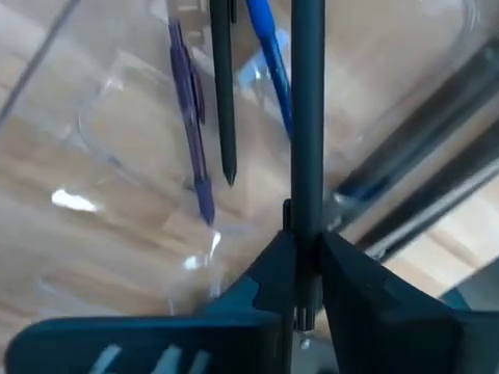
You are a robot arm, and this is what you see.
Is the slim dark pen seen at column 185, row 77 on the left or right of the gripper as seen in the photo? Left, no doubt.
how far ahead along the gripper direction is the slim dark pen seen at column 185, row 77 Around 11.7 centimetres to go.
